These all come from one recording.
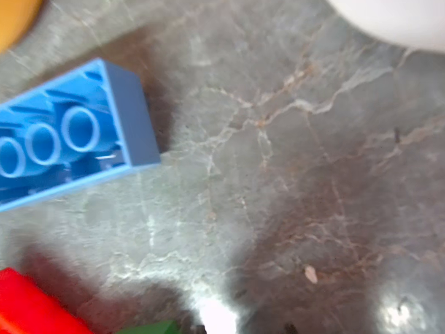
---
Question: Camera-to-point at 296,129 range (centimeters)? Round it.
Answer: 10

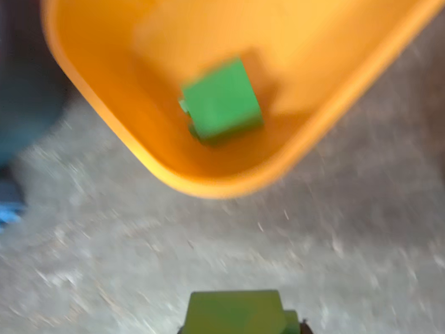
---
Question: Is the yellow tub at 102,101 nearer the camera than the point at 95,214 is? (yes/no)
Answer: yes

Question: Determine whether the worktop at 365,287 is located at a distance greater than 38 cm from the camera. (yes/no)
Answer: no

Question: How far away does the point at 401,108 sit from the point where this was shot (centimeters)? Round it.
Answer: 18

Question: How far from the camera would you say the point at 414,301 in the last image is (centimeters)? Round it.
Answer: 16

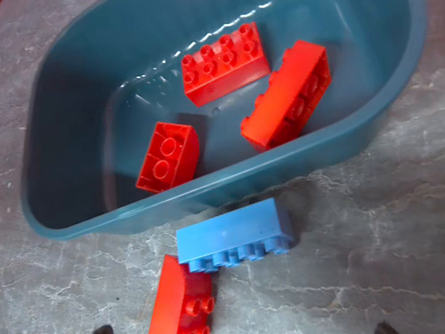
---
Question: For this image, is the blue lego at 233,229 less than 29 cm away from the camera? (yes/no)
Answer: yes

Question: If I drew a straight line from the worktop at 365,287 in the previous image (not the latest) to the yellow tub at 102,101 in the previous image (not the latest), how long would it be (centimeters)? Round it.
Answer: 17

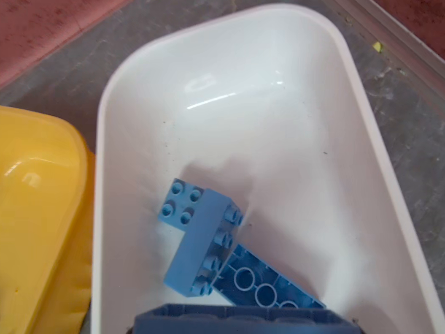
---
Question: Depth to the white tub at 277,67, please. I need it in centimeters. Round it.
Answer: 23

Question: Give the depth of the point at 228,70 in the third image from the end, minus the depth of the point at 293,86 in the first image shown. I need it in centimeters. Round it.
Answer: 7

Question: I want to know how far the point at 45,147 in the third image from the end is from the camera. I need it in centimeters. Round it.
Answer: 23

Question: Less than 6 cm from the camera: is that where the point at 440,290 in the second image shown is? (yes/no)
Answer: no

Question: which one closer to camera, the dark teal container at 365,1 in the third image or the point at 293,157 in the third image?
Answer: point at 293,157 in the third image

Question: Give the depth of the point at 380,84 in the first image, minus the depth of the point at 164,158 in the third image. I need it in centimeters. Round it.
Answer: -13

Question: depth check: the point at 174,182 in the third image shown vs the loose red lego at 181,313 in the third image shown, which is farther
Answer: point at 174,182 in the third image shown

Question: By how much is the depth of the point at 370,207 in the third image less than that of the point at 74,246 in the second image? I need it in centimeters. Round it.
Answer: 5

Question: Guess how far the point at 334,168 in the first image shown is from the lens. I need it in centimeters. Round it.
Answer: 9

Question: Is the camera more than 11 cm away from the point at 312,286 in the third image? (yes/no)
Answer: yes

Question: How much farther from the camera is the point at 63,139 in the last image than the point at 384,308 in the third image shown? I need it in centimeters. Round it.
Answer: 8

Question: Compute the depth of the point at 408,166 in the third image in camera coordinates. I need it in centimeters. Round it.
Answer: 15

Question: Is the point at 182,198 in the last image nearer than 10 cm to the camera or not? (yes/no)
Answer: no

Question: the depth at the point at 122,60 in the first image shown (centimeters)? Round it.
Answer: 11

